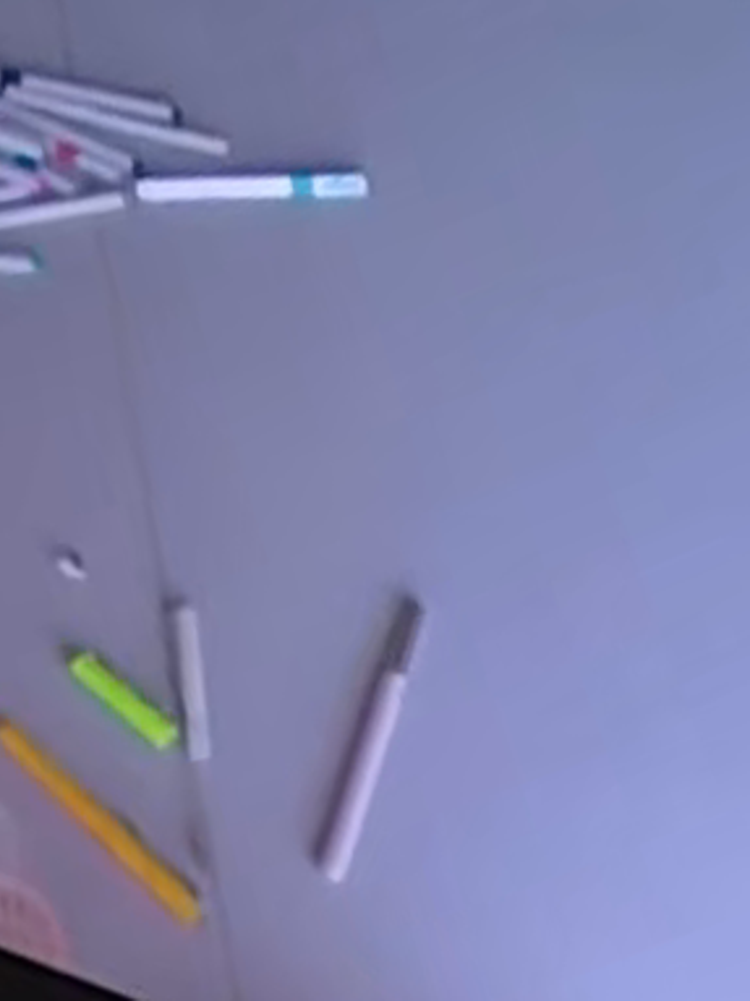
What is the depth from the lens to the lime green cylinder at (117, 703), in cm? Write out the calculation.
Opposite edges: (66, 652), (178, 744)
Physical size across the view: about 7.1 cm
Size in the image = sqrt((178 - 66)^2 + (744 - 652)^2) = 145 px
Focal length: about 1790 px
Depth = focal length * physical size / size in the image = 1790 * 7.1 / 145 = 87.6 cm
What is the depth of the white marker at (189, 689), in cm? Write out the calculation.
Opposite edges: (182, 598), (199, 761)
Physical size across the view: about 8.1 cm
Size in the image = sqrt((199 - 182)^2 + (761 - 598)^2) = 164 px
Depth = focal length * physical size / size in the image = 1790 * 8.1 / 164 = 88.4 cm
